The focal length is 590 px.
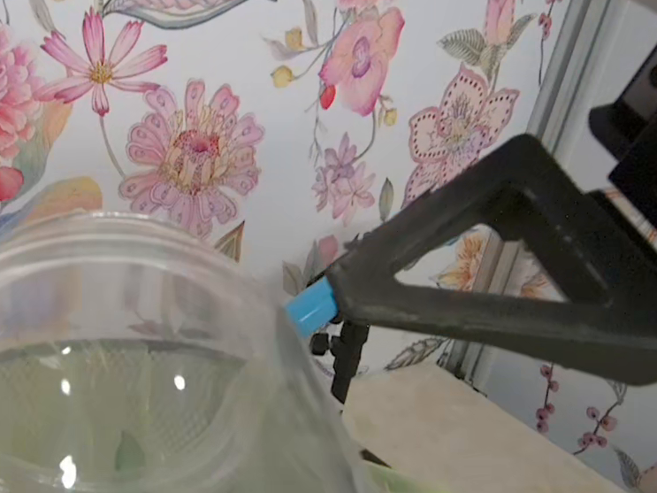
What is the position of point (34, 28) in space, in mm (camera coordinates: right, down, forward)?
(-219, -158, 420)

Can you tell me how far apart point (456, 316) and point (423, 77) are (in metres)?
0.608

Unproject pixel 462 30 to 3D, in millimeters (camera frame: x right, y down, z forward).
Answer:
(126, -213, 739)

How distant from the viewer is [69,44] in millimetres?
443

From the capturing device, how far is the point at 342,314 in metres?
0.146

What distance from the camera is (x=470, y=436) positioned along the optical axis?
78.3 cm

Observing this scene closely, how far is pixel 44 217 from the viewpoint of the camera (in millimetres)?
471

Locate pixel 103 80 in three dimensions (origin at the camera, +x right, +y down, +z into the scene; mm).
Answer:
(-182, -131, 471)

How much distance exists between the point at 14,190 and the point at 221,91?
0.208 m

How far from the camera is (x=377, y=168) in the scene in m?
0.728

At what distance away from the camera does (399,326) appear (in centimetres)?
14.9

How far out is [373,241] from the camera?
0.158 meters

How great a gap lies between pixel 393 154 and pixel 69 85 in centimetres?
39.1

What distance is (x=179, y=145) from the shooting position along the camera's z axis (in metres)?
0.542

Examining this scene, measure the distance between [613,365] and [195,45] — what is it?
443mm

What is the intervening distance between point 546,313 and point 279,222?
515 mm

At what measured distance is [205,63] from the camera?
53.4 centimetres
